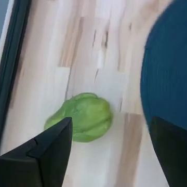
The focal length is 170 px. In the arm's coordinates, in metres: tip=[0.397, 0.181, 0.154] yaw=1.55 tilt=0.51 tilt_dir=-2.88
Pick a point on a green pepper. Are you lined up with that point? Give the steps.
Green pepper: at (81, 116)
Going straight down, the gripper lands at: (117, 121)
Gap right in the picture ≈ -0.044 m
Gap up in the picture ≈ 0.006 m
Picture right, in the arm's axes = (cos(yaw), sin(yaw)) = (cos(1.55), sin(1.55)) = (0.021, 1.000)
Picture up, in the arm's axes = (-sin(yaw), cos(yaw)) = (-1.000, 0.021)
Move = gap right * picture right + gap up * picture up = -0.044 * (0.021, 1.000) + 0.006 * (-1.000, 0.021) = (-0.007, -0.044) m
New position = tip + move = (0.397, 0.181) + (-0.007, -0.044) = (0.390, 0.137) m
Length of the move = sqrt((-0.007)^2 + (-0.044)^2) = 0.045 m
Lined up (within 0.02 m)? 0.045 >= 0.02, so no
